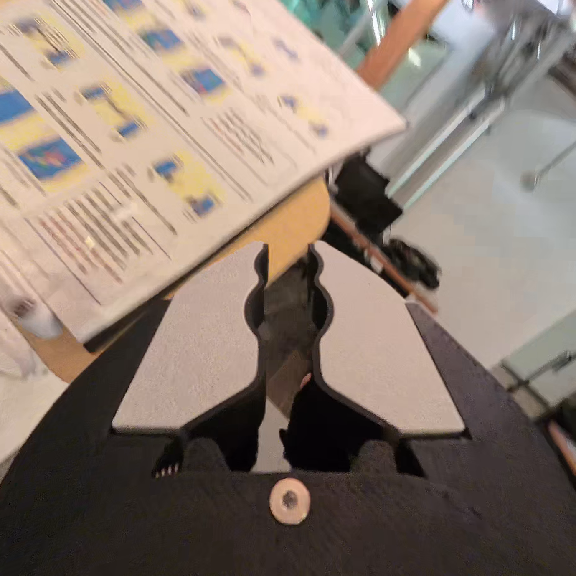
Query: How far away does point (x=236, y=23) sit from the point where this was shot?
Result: ~0.340 meters.
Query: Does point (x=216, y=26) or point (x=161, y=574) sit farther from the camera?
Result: Point (x=216, y=26).
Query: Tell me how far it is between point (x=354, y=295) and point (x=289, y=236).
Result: ~0.167 meters.
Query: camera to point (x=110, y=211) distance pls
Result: ~0.235 meters.
